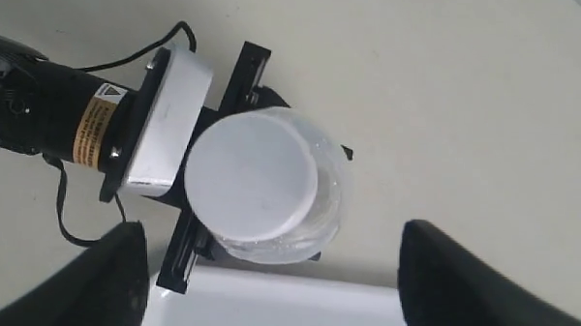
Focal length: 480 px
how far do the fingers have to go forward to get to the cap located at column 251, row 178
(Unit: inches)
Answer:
1.0 inches
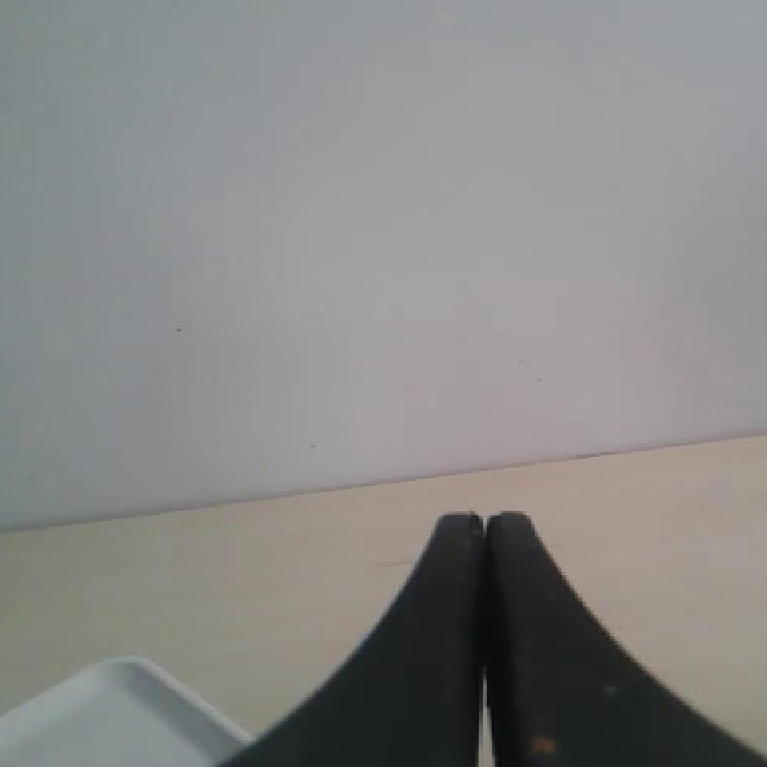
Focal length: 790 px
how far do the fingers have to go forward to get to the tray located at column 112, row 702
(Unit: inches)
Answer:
10.7 inches
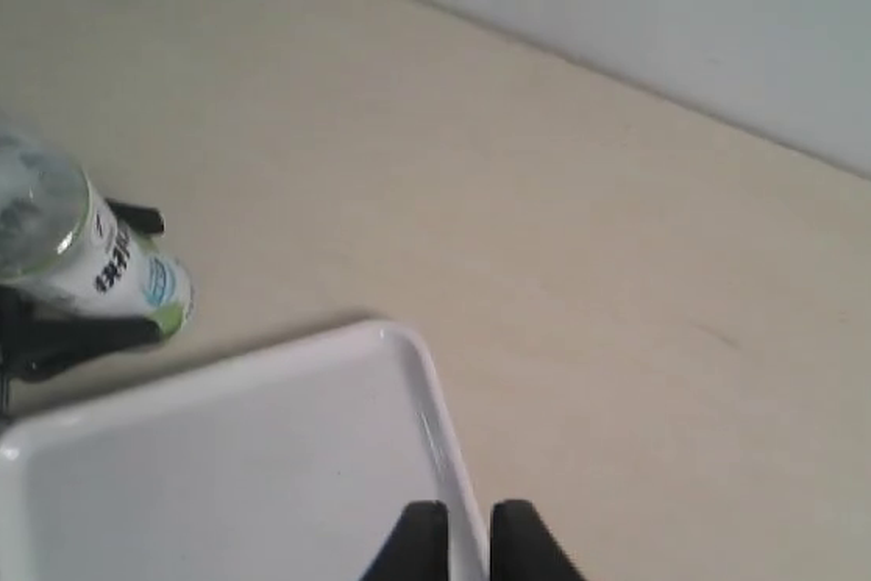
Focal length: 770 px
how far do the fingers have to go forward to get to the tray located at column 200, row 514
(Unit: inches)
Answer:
10.7 inches
